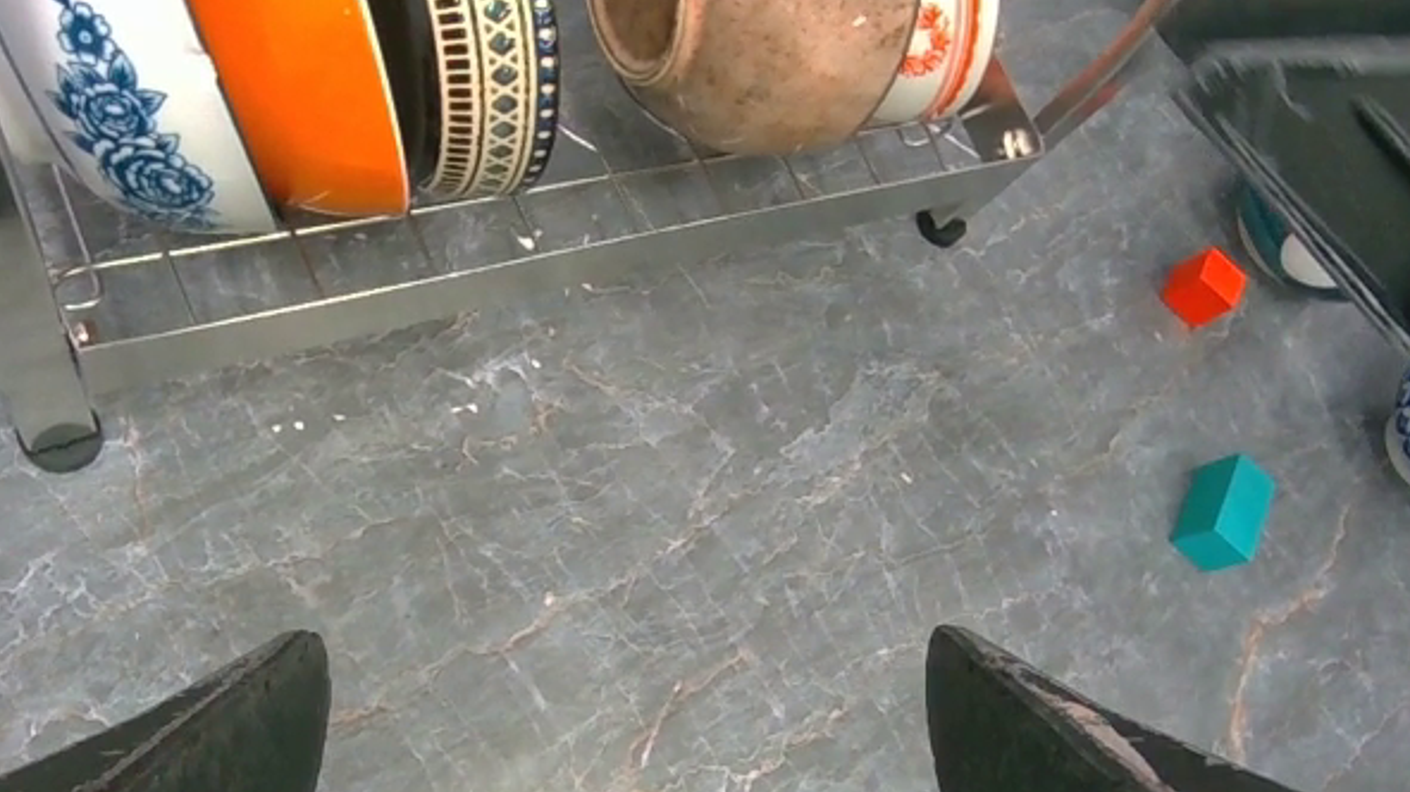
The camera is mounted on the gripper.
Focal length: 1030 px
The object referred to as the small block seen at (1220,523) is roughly 56mm long.
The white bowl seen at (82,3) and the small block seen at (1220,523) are 472mm apart.
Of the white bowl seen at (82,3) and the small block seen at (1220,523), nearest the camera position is the white bowl.
